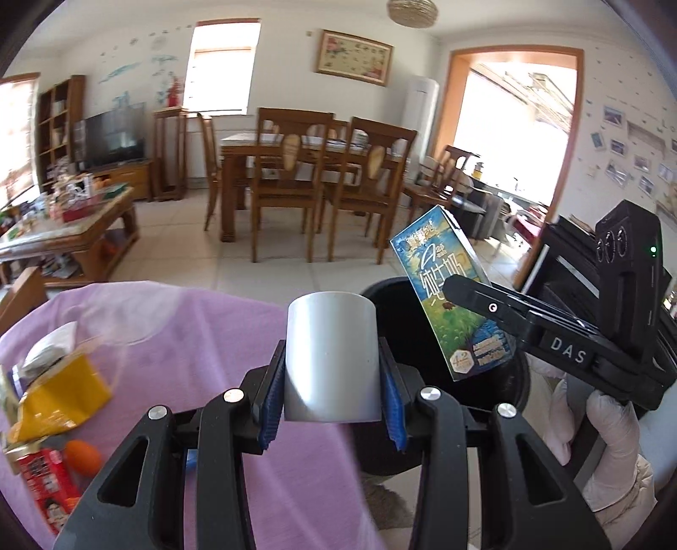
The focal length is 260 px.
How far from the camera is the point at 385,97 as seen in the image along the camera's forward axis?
286.6cm

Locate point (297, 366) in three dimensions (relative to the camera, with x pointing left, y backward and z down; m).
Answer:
(0.013, -0.096, 0.031)

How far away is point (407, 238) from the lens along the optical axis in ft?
0.63

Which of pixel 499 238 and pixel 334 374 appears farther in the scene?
pixel 499 238

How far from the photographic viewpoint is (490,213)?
268.3 cm

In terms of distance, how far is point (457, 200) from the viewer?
247.6 cm

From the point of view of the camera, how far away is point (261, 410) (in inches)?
2.85

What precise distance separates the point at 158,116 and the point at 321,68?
81.33 inches

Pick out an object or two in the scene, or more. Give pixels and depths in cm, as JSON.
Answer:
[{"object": "purple table", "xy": [169, 339], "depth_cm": 25.0}, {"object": "white cup", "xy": [331, 358], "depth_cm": 9.3}]

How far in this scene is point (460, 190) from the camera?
2404 millimetres

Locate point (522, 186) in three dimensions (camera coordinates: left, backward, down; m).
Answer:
(-3.237, -3.360, -1.654)

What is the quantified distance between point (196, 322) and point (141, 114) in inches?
134.29

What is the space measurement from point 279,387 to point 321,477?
0.448 ft

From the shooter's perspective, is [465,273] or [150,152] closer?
[465,273]

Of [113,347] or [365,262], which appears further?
[365,262]

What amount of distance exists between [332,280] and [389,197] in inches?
28.36

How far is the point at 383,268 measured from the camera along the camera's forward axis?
77.04 inches

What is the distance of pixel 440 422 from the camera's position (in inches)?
2.43
